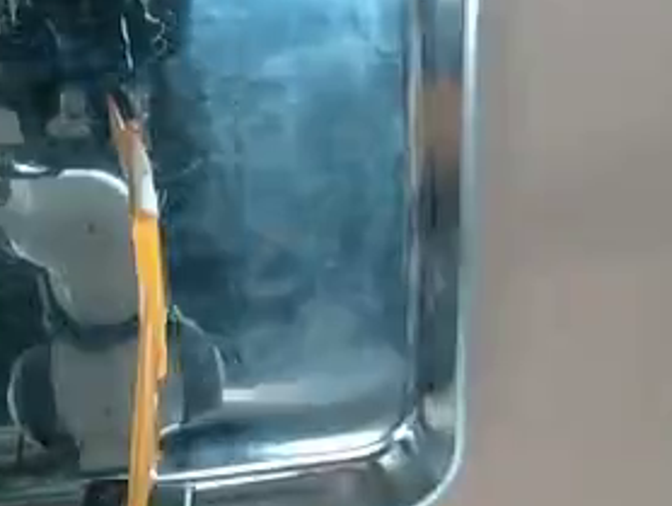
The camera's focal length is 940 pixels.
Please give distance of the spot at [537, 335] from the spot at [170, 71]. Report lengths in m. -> Somewhere around 0.152 m.
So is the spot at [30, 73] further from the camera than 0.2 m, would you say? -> yes
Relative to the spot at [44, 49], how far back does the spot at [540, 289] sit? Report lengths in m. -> Close to 0.069 m.
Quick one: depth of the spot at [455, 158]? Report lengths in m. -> Depth: 0.274 m.
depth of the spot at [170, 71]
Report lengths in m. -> Close to 0.261 m.
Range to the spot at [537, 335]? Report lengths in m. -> It's roughly 0.326 m from the lens.
